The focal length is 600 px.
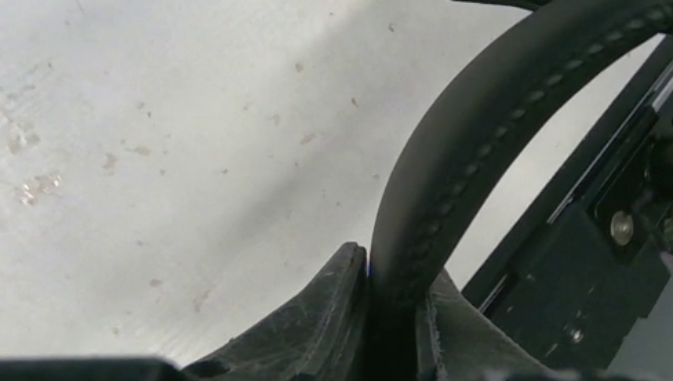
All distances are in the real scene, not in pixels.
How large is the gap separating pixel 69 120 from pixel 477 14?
0.292 metres

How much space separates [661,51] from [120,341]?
0.539 metres

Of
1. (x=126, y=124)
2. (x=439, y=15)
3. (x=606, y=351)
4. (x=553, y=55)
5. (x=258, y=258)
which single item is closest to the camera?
(x=553, y=55)

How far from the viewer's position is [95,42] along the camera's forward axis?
328mm

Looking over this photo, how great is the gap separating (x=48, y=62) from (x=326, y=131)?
155 mm

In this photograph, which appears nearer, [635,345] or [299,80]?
[299,80]

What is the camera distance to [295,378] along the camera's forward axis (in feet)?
0.224

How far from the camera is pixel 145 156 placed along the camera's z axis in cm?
33.6

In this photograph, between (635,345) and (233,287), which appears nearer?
(233,287)

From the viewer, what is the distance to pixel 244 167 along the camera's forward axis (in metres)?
0.360

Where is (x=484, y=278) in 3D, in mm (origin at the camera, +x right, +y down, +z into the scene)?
(112, 66, 438)

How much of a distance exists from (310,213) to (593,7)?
28.9 centimetres

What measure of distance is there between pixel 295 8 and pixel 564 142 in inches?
10.00

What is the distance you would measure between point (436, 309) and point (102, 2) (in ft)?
0.969

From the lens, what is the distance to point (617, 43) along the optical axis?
0.317 ft

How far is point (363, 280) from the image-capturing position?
122mm

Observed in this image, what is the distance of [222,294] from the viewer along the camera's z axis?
351mm

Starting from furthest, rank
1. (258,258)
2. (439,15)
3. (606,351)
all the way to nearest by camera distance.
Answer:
1. (606,351)
2. (439,15)
3. (258,258)

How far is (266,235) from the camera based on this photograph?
36.4 centimetres

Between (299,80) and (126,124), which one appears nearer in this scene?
(126,124)

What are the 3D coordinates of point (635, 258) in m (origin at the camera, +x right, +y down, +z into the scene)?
(0.271, 0.062, 0.511)

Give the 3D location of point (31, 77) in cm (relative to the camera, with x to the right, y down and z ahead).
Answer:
(-14.9, -5.6, 31.4)

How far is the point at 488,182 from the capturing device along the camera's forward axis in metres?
0.100
